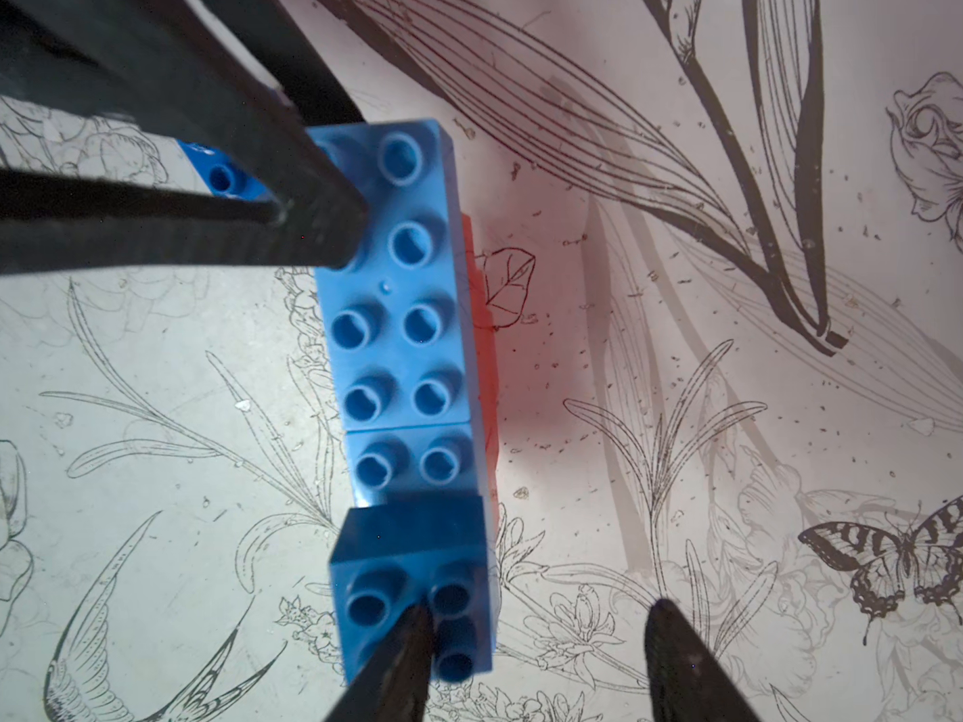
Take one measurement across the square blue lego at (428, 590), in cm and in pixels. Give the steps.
Real size ≈ 3.2 cm
Endpoints: (333, 597), (490, 586)
Apparent size = √((490 - 333)² + (597 - 586)²) = 157 px
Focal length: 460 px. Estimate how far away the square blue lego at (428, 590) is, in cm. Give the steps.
Depth = focal length · real size / apparent size = 460 · 3.2 / 157 = 9.4 cm
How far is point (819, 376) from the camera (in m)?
0.190
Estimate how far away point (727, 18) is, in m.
0.162
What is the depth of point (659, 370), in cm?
18.9
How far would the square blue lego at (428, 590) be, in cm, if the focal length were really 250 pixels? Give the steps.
Depth = focal length · real size / apparent size = 250 · 3.2 / 157 = 5.1 cm
